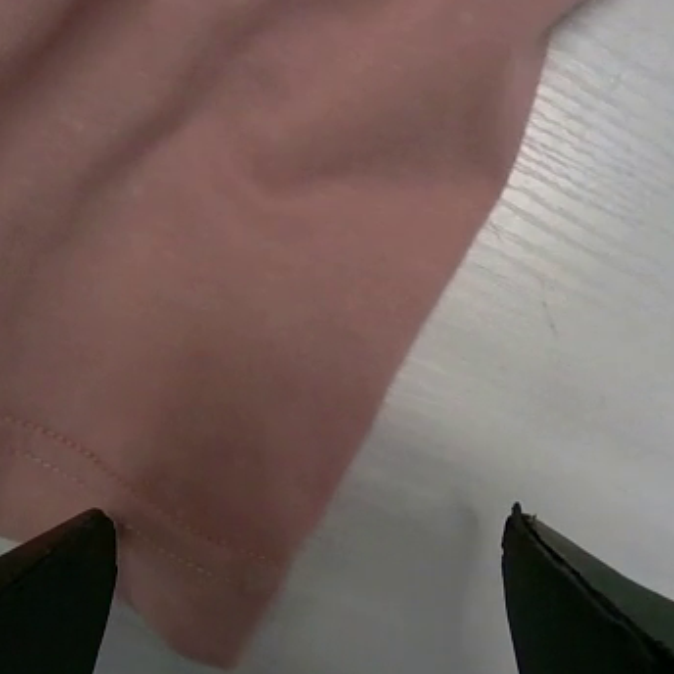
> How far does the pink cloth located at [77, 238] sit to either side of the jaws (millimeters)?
left by 46
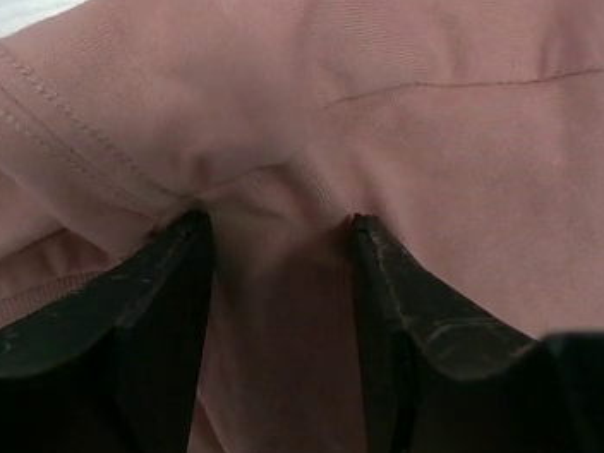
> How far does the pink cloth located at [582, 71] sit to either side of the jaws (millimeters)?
right by 69
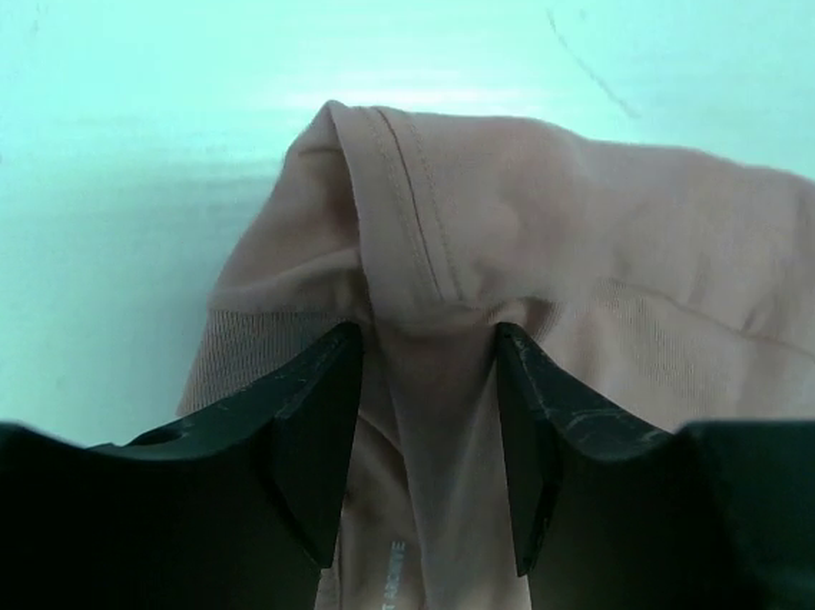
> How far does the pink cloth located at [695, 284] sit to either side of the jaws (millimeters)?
right by 77
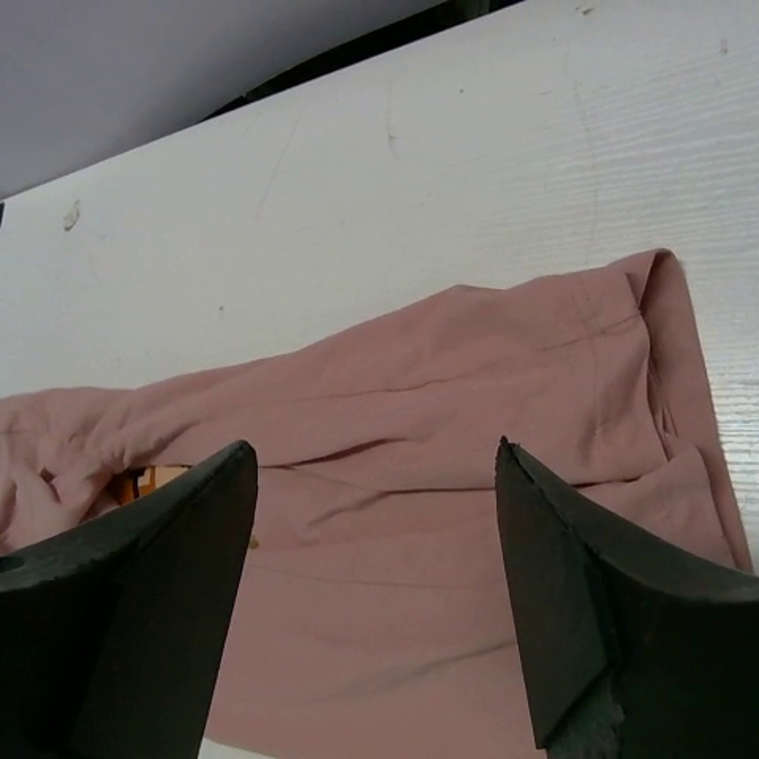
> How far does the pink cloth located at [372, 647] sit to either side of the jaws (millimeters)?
left by 10
